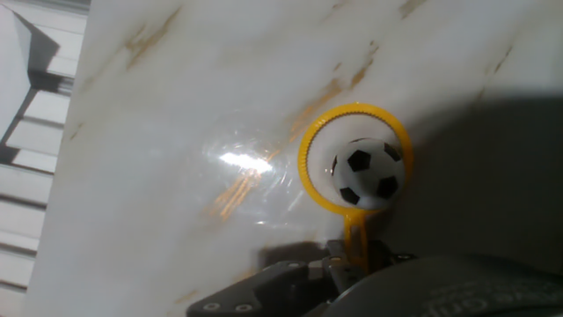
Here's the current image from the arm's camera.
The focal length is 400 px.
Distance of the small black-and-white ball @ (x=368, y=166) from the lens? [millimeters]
Around 180 mm.
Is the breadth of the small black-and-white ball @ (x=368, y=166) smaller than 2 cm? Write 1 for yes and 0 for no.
0
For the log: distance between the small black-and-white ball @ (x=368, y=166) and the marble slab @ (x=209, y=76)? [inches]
Around 3.9 in.
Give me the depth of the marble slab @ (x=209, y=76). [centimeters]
Around 21.7 cm.
